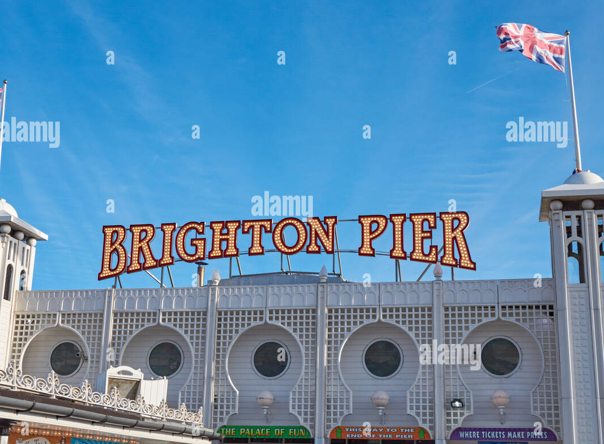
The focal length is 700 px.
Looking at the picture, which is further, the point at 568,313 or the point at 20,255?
the point at 20,255

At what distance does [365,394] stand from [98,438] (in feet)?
44.0

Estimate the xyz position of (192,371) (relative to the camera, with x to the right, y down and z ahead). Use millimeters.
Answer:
(-4944, 6742, 31325)

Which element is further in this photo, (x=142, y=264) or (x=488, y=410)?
(x=142, y=264)

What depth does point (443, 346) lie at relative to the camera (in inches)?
1169

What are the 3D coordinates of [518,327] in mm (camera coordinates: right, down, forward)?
(9200, 4468, 29939)

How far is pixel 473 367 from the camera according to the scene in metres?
29.6

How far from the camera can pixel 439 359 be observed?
29490mm

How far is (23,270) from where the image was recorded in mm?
35044

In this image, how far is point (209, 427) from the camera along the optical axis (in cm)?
3027

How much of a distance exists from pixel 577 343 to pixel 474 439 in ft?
18.5

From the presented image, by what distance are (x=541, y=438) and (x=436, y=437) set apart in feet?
13.4

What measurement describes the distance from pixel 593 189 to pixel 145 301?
806 inches

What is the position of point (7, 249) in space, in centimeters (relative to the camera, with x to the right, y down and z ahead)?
(-1445, 135, 3390)

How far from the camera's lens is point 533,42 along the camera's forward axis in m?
30.7

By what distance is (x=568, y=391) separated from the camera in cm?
2753

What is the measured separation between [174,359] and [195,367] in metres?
1.63

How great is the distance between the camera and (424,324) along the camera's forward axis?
30.3 metres

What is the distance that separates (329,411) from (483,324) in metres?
7.58

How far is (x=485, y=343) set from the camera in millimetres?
30059
